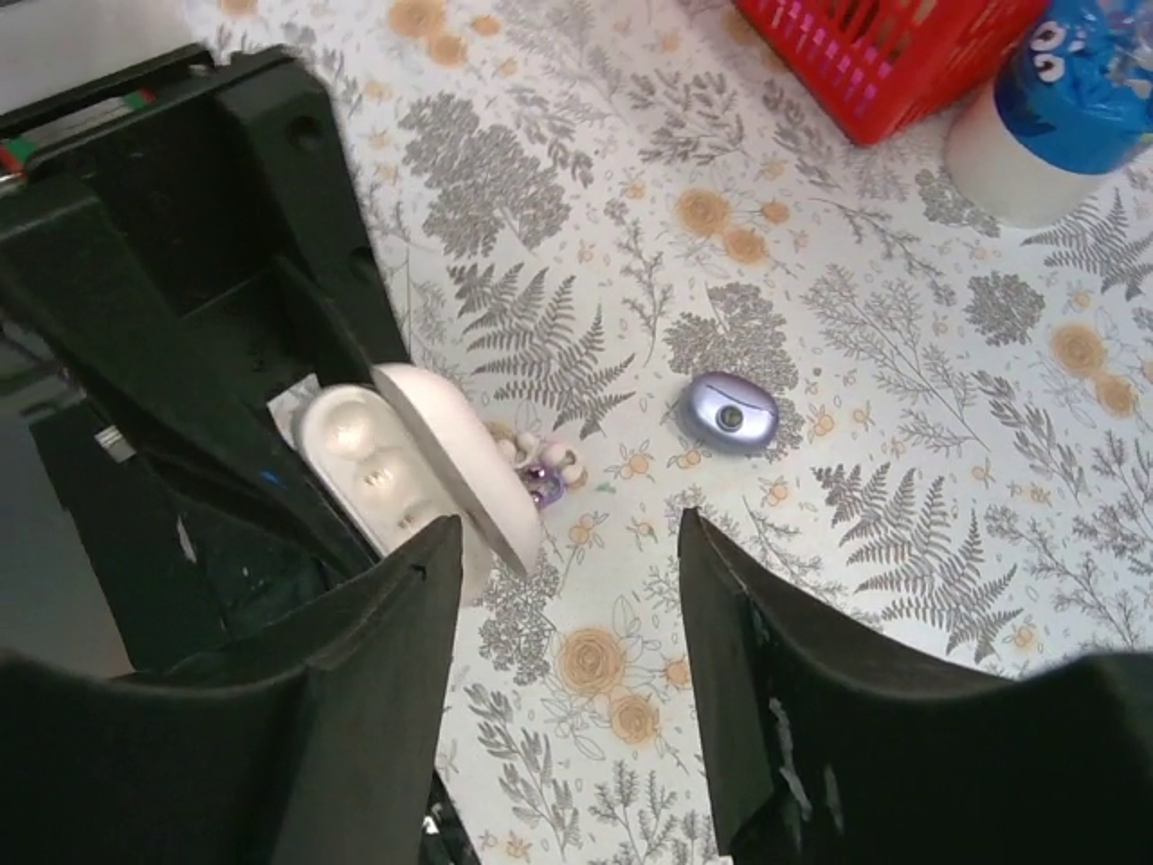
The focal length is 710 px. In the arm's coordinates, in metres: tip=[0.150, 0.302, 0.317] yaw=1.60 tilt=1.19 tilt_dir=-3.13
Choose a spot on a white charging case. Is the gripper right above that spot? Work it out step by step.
White charging case: at (406, 458)
Where the gripper would land: (558, 625)
Offset right in the picture: about -0.041 m
Offset up in the picture: about 0.022 m
Picture right, in the arm's axes = (cos(yaw), sin(yaw)) = (cos(1.60), sin(1.60)) = (-0.029, 1.000)
Picture up, in the arm's axes = (-sin(yaw), cos(yaw)) = (-1.000, -0.029)
Move = offset right * picture right + offset up * picture up = -0.041 * (-0.029, 1.000) + 0.022 * (-1.000, -0.029) = (-0.021, -0.042) m
Target = tip + move = (0.150, 0.302) + (-0.021, -0.042) = (0.129, 0.260) m
Length of the move = sqrt((-0.021)^2 + (-0.042)^2) = 0.047 m
Lined up (within 0.02 m)? 0.047 >= 0.02, so no
